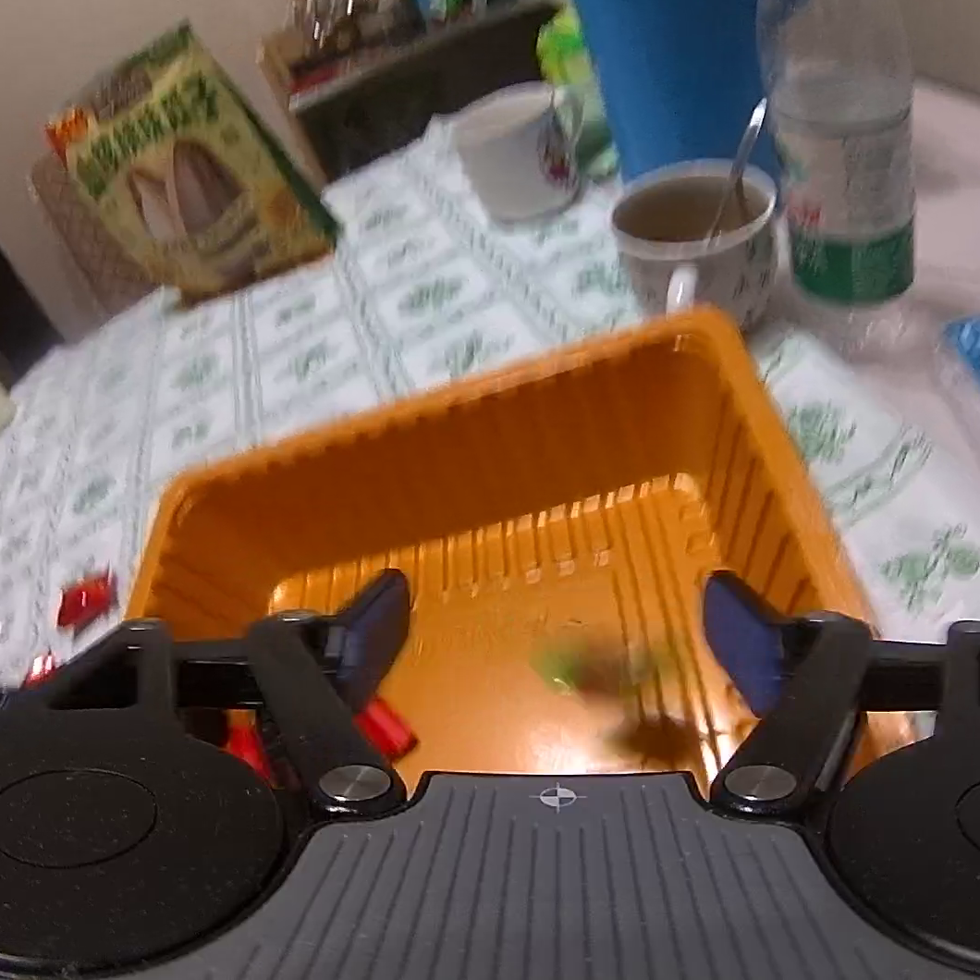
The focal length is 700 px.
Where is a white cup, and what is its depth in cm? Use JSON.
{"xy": [514, 139], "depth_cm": 45.8}
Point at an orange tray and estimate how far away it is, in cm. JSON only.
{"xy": [570, 494], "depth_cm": 30.2}
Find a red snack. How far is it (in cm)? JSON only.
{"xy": [88, 597], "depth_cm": 34.0}
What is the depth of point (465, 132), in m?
0.49
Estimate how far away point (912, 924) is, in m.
0.04
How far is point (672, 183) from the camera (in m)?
0.36
